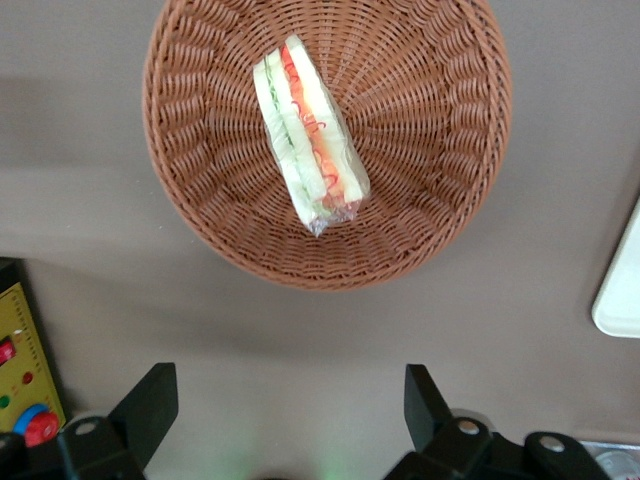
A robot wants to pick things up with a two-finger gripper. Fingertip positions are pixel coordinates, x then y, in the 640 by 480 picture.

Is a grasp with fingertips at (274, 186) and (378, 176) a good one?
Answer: Yes

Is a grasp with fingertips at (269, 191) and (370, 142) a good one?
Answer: Yes

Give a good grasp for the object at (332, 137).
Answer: [[263, 179], [369, 141]]

